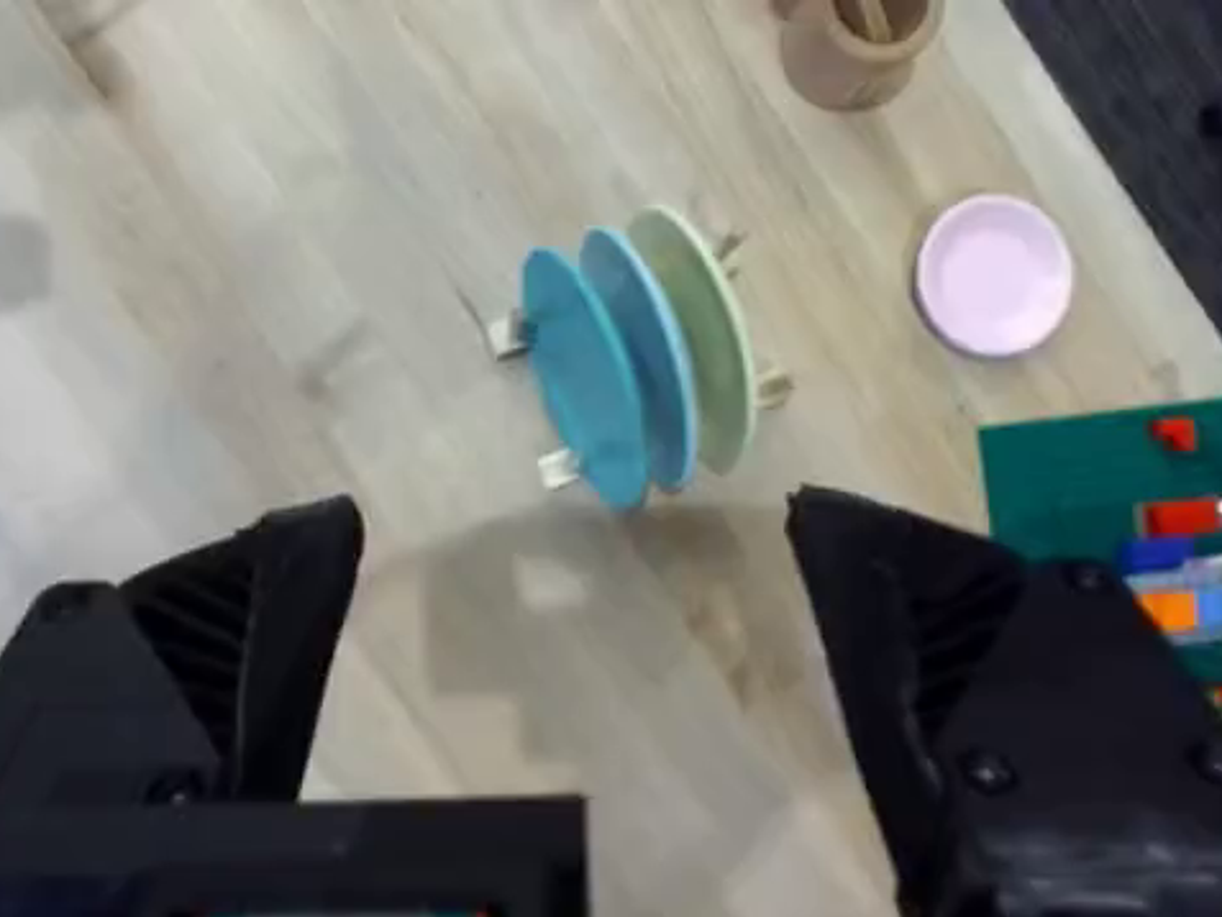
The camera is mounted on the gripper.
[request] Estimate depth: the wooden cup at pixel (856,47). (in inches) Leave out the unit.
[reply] 16.3
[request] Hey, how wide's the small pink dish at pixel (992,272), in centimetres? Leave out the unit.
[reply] 8.2
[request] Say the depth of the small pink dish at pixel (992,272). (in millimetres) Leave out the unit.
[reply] 468
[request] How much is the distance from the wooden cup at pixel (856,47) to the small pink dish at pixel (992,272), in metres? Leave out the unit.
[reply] 0.134
